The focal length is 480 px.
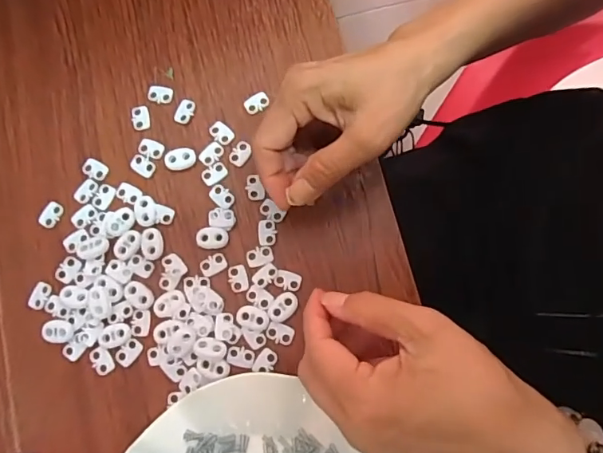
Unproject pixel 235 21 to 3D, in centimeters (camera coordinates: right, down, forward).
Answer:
(-5.3, -16.4, 38.2)

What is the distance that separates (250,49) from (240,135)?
7.7 cm

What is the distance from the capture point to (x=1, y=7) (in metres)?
0.386

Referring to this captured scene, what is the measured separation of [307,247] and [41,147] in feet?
0.718

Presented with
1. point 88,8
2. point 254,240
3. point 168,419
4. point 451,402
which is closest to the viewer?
point 451,402

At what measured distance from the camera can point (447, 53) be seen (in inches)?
11.29

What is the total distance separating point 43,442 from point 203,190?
20.4 cm

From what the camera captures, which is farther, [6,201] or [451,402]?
[6,201]

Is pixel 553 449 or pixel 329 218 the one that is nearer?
pixel 553 449

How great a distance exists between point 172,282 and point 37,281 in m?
0.099

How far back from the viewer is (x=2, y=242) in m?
0.346

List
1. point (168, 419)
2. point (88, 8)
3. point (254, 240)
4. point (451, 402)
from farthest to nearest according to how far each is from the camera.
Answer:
point (88, 8)
point (254, 240)
point (168, 419)
point (451, 402)

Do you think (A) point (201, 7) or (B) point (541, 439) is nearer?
(B) point (541, 439)

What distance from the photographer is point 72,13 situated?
1.246ft

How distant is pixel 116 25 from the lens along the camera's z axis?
38.2cm

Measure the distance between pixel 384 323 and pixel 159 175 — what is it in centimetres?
20.3

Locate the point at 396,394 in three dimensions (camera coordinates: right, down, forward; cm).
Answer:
(4.4, 7.7, 21.8)

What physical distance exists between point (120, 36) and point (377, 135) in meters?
0.240

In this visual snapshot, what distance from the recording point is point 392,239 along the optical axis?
0.342 metres

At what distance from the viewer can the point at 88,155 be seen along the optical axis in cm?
36.1

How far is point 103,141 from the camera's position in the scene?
0.361 m

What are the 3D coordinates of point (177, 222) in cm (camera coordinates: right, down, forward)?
(-9.0, -0.3, 34.6)

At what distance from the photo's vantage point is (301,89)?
27.0 centimetres
